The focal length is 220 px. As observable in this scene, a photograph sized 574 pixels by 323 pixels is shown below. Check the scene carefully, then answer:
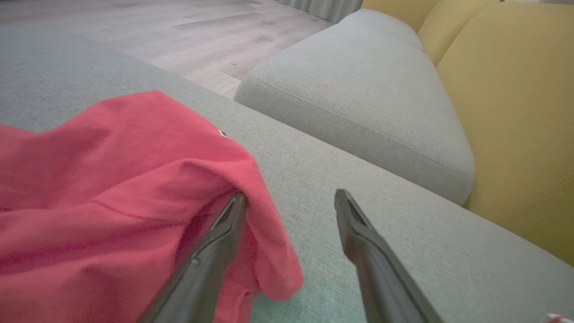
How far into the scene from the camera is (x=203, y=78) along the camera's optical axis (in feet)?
3.497

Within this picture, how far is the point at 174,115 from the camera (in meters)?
0.117

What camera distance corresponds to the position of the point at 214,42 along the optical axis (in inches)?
55.56

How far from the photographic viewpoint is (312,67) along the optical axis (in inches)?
20.14

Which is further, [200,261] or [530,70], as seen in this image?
[530,70]

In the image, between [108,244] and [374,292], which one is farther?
[108,244]

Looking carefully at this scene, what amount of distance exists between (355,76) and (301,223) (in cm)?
47.7

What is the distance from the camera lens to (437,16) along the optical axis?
154.2 cm

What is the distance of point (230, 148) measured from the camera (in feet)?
0.369

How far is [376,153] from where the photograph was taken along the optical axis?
1.451 ft

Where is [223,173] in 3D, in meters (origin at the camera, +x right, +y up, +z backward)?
(-0.028, 0.003, -0.098)

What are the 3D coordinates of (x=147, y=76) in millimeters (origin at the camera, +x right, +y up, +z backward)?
(-188, 140, -293)

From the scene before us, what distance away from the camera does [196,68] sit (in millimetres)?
1118

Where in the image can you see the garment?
(112, 179)

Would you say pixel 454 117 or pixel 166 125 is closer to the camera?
pixel 166 125

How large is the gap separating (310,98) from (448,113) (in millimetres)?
392

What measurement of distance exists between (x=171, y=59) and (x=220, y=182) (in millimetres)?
1320

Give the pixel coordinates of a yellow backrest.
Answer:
(515, 112)

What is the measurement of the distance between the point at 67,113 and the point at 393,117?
1.654 feet
